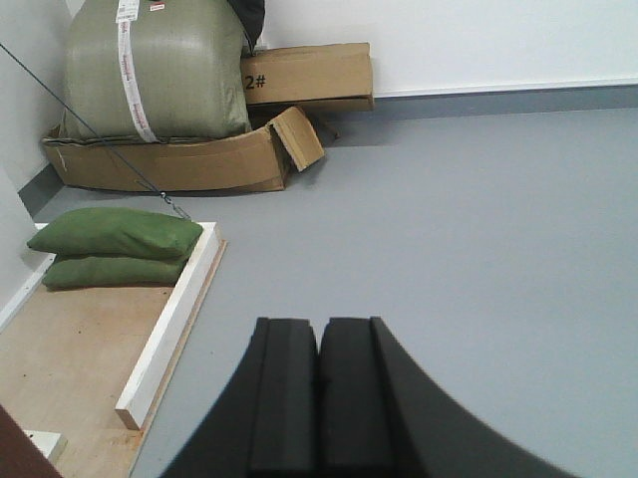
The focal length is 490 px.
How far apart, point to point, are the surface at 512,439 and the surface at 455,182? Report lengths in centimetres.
About 100.5 centimetres apart.

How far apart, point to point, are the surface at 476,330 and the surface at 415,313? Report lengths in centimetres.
About 15.6 centimetres apart.

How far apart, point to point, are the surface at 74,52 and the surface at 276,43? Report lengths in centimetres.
About 79.7 centimetres apart.

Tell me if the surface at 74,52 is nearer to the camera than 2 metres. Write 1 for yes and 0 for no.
1

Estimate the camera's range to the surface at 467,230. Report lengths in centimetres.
It's 154.6 centimetres away.

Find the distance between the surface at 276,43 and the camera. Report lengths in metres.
Around 2.092 metres.

